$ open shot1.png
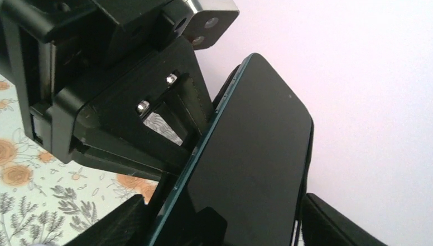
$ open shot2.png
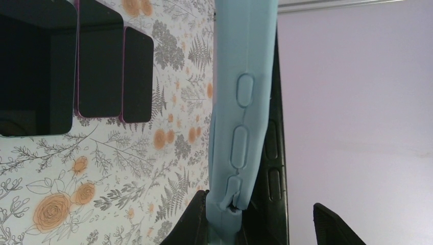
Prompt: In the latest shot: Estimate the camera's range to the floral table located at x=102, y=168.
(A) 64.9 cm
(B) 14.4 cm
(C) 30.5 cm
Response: C

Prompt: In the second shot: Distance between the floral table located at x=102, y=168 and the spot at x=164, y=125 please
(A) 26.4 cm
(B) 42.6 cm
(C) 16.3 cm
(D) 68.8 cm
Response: C

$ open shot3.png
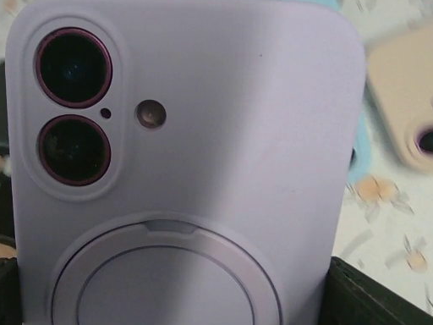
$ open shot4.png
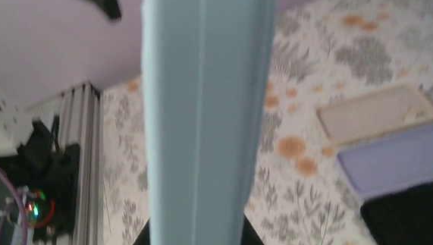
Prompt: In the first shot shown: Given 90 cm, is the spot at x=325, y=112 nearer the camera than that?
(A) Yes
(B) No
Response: A

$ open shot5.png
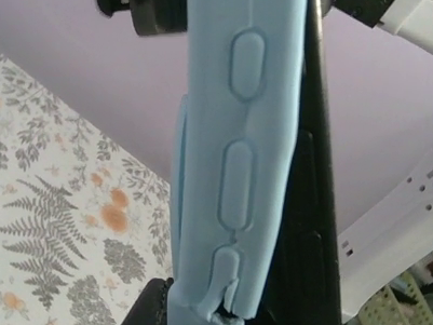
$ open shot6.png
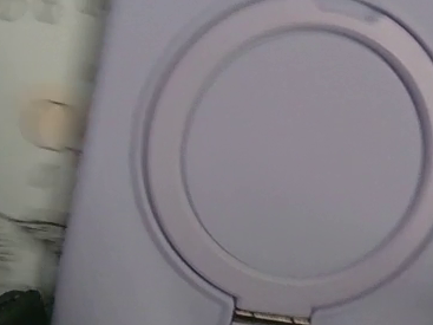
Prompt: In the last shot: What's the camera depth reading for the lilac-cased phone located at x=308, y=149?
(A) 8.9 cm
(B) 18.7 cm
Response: A

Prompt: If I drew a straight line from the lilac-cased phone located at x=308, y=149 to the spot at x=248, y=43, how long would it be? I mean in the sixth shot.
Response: 2.1 cm

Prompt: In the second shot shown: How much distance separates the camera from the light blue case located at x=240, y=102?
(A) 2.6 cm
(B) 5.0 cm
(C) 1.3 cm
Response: B

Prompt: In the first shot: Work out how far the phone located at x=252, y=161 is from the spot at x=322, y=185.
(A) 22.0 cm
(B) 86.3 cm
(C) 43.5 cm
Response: C

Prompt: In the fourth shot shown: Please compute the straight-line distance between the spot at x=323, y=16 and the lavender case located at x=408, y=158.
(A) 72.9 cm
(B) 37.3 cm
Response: B

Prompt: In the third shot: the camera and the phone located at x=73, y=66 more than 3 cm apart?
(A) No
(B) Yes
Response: B

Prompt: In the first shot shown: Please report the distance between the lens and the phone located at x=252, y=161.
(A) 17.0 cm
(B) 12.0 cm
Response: B

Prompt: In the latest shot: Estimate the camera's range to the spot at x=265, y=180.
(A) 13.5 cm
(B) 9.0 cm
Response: B

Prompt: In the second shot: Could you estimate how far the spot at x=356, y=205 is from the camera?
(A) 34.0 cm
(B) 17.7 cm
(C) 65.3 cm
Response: C

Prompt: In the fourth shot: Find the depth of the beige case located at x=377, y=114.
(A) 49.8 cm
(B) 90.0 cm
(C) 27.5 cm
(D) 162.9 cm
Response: A

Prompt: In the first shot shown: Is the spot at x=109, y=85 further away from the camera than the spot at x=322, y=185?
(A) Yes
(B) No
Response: B

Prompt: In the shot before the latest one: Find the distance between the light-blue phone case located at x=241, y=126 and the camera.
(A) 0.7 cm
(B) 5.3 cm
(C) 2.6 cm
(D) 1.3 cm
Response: B

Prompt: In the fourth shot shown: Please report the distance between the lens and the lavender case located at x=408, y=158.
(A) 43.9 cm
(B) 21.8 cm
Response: A

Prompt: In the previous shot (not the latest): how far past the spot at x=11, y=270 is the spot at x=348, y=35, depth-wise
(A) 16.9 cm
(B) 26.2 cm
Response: B

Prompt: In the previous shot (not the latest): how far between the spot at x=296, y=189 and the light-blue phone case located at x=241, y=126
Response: 1.8 cm

